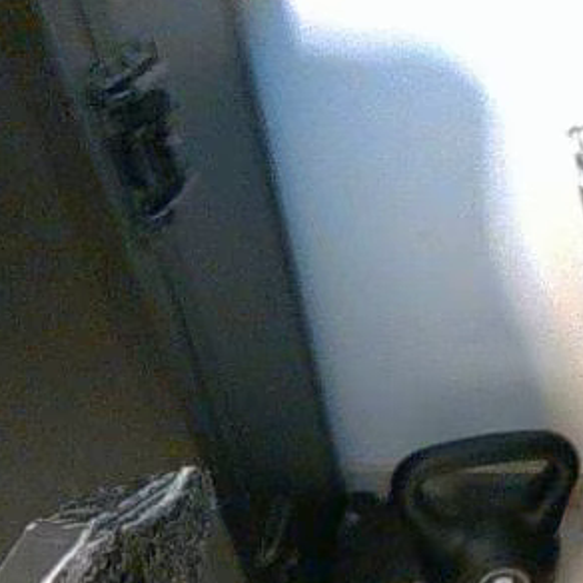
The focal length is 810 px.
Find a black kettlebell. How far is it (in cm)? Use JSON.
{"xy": [488, 528], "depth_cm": 89.6}
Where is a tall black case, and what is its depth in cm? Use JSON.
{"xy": [168, 268], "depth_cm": 53.5}
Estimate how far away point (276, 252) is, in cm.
81.9
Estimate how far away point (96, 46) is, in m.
0.454
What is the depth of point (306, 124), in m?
0.844
